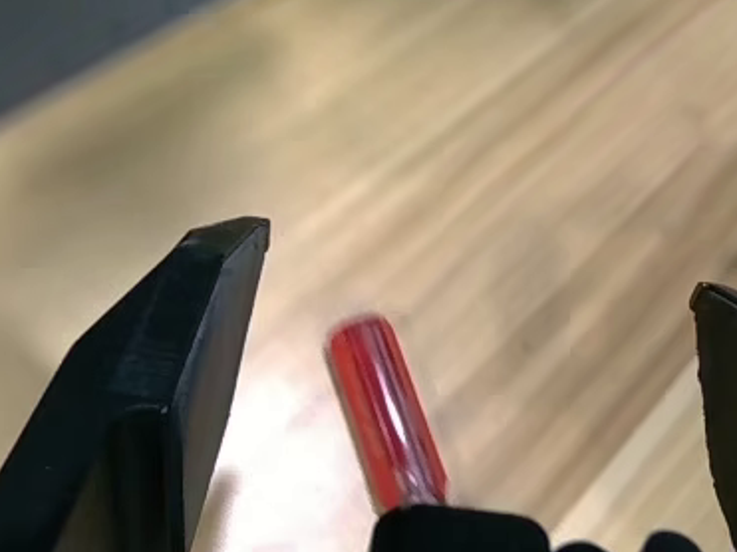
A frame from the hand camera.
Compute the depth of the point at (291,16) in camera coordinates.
Approximately 13.3 inches.
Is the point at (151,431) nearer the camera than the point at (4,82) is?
Yep.
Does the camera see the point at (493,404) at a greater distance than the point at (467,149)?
Nope.
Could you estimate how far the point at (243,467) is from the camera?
Somewhere near 10.4 inches.
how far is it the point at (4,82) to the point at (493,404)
Roughly 7.5 inches in a straight line.
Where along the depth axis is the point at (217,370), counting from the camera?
Roughly 3.9 inches from the viewpoint.
